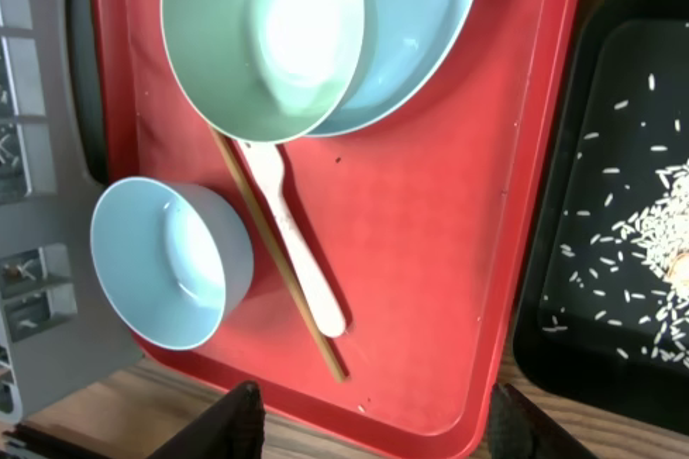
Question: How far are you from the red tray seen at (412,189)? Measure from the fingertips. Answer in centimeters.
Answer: Distance is 18.2 centimeters.

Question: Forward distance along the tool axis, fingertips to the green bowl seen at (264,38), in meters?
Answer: 0.222 meters ahead.

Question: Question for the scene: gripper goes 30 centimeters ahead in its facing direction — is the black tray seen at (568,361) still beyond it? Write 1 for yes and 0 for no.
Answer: 0

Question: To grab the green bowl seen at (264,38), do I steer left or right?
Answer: It's left for the green bowl seen at (264,38).

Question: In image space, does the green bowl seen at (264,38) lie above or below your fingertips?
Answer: In the photo, the green bowl seen at (264,38) is above the fingertips.

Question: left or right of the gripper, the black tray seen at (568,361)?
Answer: Right!

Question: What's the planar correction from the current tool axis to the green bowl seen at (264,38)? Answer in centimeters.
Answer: Move the gripper 6.7 centimeters to the left and 6.5 centimeters up.

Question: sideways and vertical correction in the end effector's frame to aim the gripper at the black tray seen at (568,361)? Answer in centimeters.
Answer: Aligning the claw with the black tray seen at (568,361) in the gripper's own frame takes 10.3 centimeters to the right and 9.1 centimeters down.

